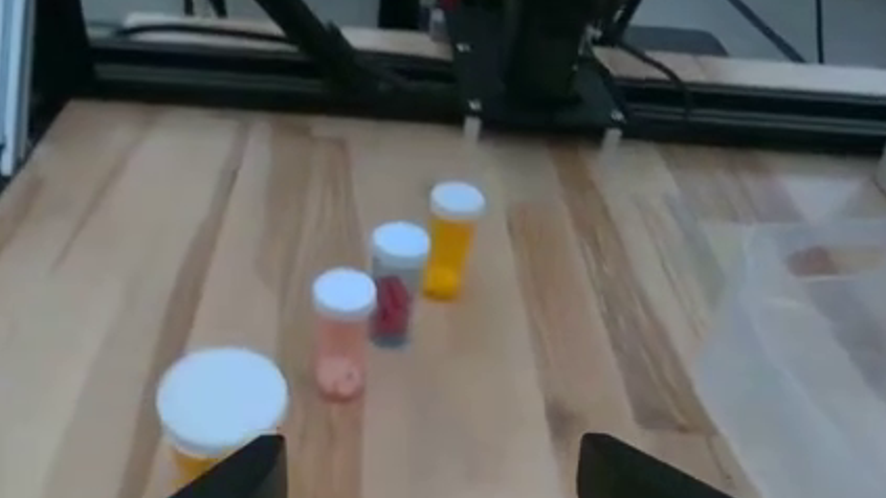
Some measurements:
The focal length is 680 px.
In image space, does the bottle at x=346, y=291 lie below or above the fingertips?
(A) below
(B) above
B
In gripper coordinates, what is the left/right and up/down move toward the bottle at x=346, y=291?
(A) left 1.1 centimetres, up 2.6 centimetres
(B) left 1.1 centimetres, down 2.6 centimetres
B
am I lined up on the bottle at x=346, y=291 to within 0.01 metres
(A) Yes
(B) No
B
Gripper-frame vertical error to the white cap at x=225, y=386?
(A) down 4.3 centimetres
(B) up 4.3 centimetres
A
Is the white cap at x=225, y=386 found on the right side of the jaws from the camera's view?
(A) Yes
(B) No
B
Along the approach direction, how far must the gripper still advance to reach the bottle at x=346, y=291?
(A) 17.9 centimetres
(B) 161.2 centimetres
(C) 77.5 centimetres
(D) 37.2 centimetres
A
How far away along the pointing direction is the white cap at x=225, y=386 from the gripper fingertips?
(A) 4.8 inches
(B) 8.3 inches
A
